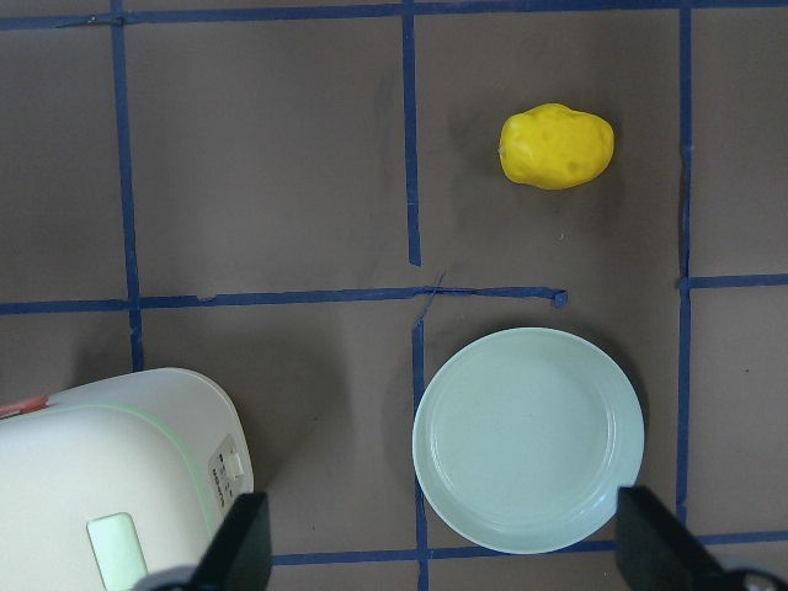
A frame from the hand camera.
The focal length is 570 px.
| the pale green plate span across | 0.20 m |
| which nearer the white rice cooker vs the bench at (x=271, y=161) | The white rice cooker |
